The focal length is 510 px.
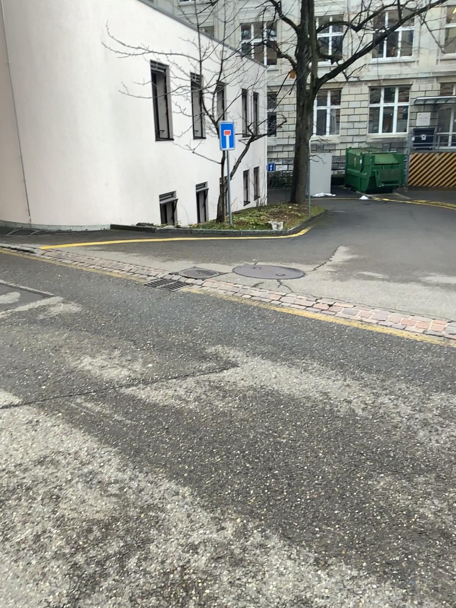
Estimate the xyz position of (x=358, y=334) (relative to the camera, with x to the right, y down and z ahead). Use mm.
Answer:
(1124, 263, 4428)

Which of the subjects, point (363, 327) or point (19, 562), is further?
point (363, 327)

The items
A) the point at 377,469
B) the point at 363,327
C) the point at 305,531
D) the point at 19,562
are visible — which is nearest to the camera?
the point at 19,562

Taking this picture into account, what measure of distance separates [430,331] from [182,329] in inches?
85.7

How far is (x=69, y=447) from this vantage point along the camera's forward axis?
279 centimetres

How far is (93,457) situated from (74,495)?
0.30 meters

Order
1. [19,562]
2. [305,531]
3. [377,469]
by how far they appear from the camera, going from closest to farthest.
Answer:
[19,562] < [305,531] < [377,469]

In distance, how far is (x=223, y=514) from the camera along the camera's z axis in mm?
2317

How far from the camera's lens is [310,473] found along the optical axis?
8.58ft

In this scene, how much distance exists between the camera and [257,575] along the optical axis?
2020mm

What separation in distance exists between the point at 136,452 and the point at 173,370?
1.02 m

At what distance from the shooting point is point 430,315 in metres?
4.92

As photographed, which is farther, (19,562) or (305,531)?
(305,531)

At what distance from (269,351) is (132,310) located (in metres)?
1.56

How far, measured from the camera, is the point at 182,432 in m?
2.95

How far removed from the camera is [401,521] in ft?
7.54

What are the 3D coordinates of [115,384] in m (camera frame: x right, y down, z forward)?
(-0.77, 0.55, 3.49)

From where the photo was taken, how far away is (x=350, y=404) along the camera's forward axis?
10.8ft

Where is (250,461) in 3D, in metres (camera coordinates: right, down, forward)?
(0.12, 0.83, 2.70)

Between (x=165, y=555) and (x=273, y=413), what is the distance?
1.25 m

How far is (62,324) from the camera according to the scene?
4501mm

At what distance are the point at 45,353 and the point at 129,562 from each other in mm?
2215

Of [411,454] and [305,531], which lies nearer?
[305,531]
